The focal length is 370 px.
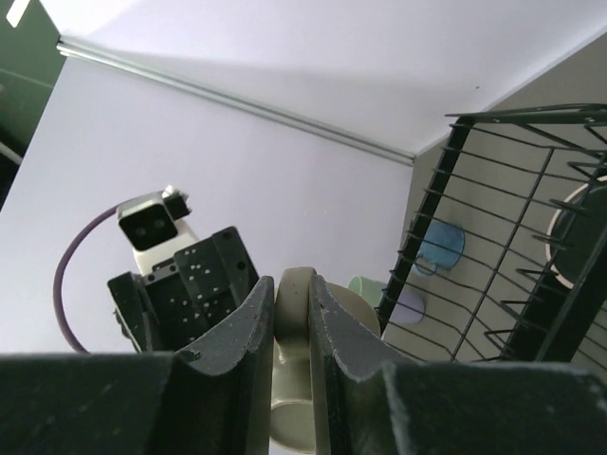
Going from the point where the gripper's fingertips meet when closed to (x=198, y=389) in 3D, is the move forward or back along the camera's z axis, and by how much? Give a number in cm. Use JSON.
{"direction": "back", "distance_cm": 10.8}

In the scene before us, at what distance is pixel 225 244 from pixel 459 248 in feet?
1.712

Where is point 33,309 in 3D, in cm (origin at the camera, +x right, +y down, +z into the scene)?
(-59.6, 17.4, 81.1)

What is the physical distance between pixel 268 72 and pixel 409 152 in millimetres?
444

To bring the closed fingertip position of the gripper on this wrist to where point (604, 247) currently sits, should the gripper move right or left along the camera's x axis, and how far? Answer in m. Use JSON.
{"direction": "right", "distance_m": 0.154}

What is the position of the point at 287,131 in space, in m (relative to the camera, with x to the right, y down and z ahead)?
(-0.041, -0.266, 0.994)

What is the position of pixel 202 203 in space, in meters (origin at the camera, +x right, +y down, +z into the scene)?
(-0.250, -0.068, 0.922)

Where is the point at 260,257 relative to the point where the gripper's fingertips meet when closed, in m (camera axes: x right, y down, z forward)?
(-0.104, 0.047, 0.788)

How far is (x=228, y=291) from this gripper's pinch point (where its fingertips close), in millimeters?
190

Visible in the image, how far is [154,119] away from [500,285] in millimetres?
844

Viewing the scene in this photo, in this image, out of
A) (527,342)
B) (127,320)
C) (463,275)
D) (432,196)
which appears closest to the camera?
(127,320)

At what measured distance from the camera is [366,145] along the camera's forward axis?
1.021 metres

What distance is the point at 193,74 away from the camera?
35.96 inches

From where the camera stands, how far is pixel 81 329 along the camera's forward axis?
2.704ft

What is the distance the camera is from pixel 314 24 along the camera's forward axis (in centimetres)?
67.2

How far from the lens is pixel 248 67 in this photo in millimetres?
838

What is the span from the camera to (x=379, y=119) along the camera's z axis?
0.919 m

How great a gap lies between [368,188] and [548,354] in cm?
84.9

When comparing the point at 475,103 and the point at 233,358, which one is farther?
the point at 475,103

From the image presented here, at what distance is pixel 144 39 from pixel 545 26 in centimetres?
78.1

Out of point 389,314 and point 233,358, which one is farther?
point 389,314

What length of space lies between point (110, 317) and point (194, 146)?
45.2 cm

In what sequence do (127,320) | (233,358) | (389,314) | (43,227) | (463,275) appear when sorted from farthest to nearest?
(43,227)
(463,275)
(389,314)
(127,320)
(233,358)

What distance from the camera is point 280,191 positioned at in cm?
96.9

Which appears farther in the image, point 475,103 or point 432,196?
point 475,103

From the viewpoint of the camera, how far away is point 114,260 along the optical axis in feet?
2.804

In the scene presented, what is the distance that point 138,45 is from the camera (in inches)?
33.33
